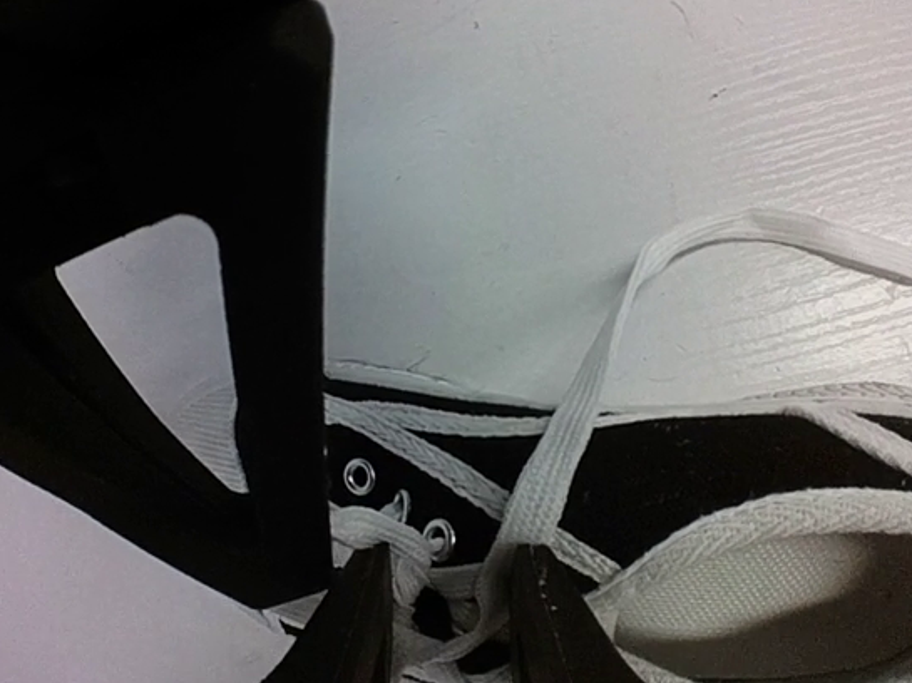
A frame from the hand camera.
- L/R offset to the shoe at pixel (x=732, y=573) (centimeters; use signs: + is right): 6.0
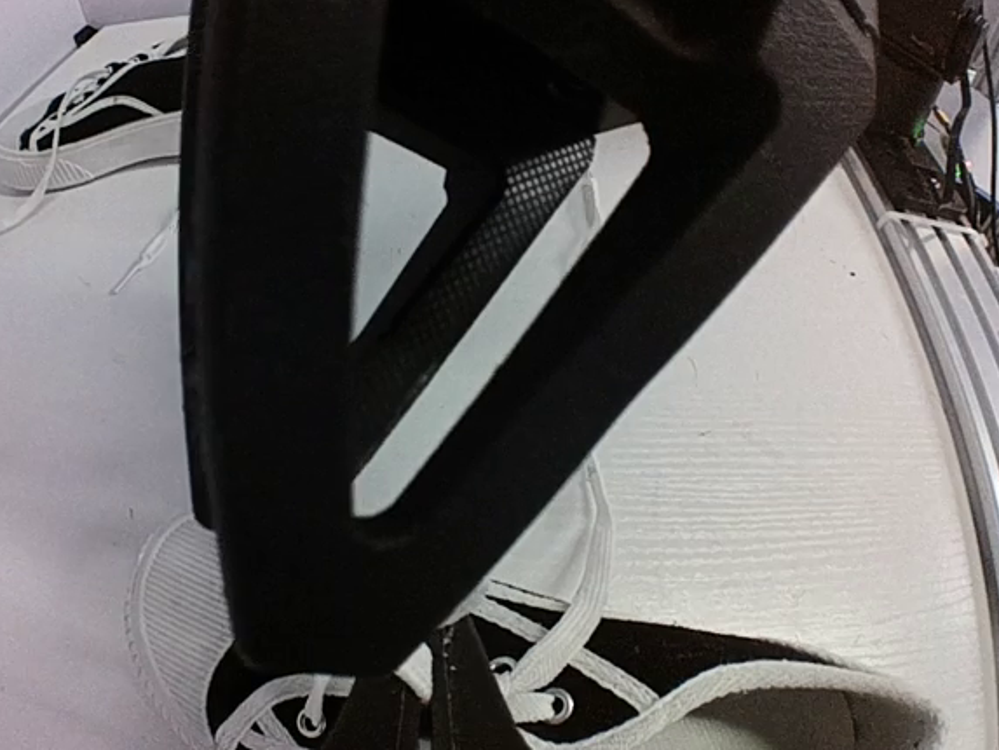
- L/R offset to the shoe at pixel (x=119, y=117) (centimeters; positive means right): -19.4
